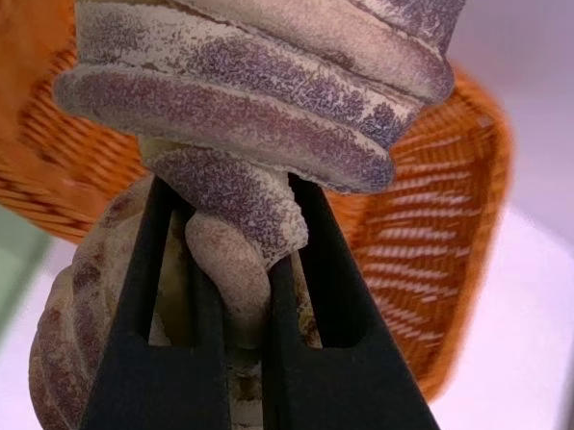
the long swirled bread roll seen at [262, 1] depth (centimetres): 8
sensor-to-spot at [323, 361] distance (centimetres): 8
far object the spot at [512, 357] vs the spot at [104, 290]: spot at [512, 357]
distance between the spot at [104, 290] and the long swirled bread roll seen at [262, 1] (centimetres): 5
